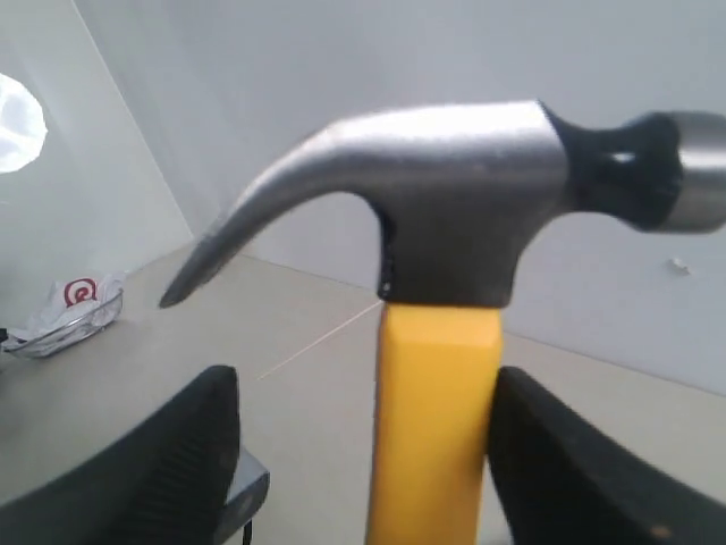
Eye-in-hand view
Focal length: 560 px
How far away does the white wrapper at pixel (68, 304) sit from the point where this was shot (millimetres)? A rough figure will do. Tell me briefly. -> It's about 1344 millimeters away.
How far away does the spot at (710, 379) sit from the point where this was shot (millimetres)? A rough figure will do. Tell me briefly. -> It's about 489 millimeters away.
How far away does the spot at (666, 36) sit from the point where this was shot (millimetres)? A rough figure will do. Tell me briefly. -> It's about 365 millimeters away.
How far away does the spot at (125, 50) sit from the point where this was shot (millimetres)? A rough figure will do. Tell me briefly. -> It's about 1250 millimeters away.
